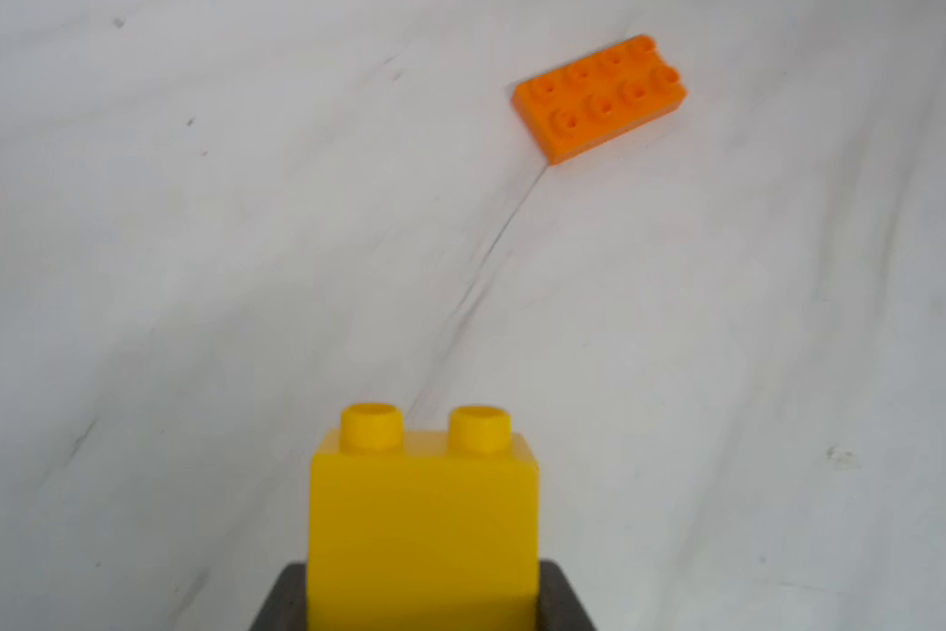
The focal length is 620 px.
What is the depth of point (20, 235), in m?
0.201
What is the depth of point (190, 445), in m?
0.183
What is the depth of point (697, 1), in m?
0.277
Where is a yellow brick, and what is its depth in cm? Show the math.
Position in the image: (421, 504)
Edges: (306, 579), (536, 585)
Apparent size = √((536 - 306)² + (585 - 579)²) = 230 px
True size ≈ 2.9 cm
Distance from the camera = focal length × true size / apparent size = 620 × 2.9 / 230 = 7.8 cm
